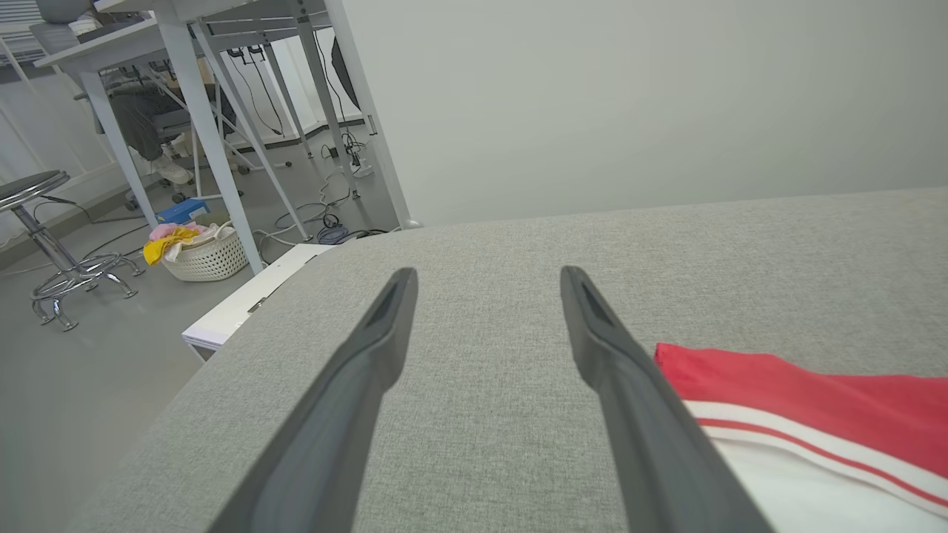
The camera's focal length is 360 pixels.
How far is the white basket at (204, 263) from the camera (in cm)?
120.3
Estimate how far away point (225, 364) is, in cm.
31.7
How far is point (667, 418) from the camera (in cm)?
6.2
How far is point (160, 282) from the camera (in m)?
1.341
